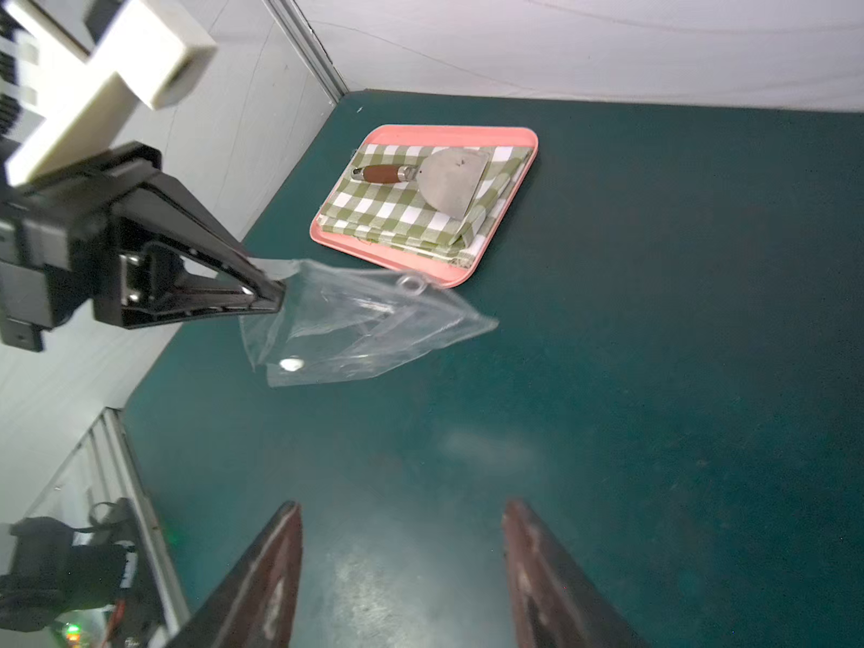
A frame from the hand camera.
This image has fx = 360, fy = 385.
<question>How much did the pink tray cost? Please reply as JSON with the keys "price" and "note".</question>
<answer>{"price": null, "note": "The photo doesn't show what the tray cost, so I can't tell."}</answer>
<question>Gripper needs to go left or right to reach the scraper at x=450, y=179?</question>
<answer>Right.</answer>
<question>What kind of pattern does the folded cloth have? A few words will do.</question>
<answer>Green and white checks</answer>
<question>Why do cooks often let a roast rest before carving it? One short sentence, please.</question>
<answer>Resting helps the meat hold on to its juices when it's cut.</answer>
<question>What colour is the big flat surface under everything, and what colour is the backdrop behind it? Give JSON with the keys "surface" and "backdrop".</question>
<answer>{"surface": "dark green", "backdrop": "white"}</answer>
